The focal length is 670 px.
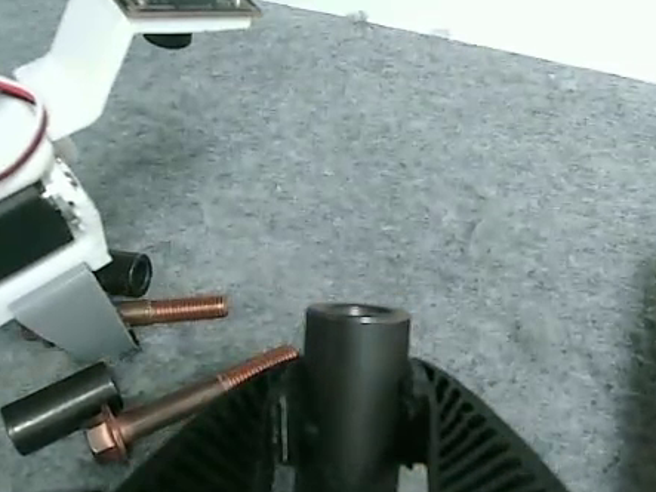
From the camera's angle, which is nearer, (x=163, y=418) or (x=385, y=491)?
(x=385, y=491)

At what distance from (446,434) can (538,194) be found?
231 mm

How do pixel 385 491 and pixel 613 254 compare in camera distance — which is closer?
pixel 385 491

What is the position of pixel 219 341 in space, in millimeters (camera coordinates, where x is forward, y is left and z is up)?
(254, 40, -36)

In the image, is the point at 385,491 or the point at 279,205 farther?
the point at 279,205

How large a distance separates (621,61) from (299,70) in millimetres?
198

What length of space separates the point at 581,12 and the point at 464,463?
0.369m

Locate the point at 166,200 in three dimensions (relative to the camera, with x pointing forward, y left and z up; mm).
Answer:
(319, 75, 21)

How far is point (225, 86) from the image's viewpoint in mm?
397

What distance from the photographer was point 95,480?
0.707 ft

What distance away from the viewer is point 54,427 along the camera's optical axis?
22.1 centimetres

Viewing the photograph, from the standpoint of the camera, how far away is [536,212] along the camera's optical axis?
30.6 cm

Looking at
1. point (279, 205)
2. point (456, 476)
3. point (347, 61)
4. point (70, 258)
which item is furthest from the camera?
point (347, 61)

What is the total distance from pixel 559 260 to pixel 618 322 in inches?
1.54

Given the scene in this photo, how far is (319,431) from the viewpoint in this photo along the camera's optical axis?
119mm

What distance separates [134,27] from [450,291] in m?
0.153

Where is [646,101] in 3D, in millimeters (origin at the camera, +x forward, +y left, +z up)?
(377, -186, 85)

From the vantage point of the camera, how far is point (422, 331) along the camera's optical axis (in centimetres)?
25.4

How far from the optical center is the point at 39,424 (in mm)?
219

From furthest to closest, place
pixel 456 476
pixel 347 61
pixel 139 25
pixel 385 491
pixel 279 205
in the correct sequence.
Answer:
1. pixel 347 61
2. pixel 279 205
3. pixel 139 25
4. pixel 385 491
5. pixel 456 476

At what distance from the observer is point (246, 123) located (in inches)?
14.48

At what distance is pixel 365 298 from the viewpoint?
0.268 metres
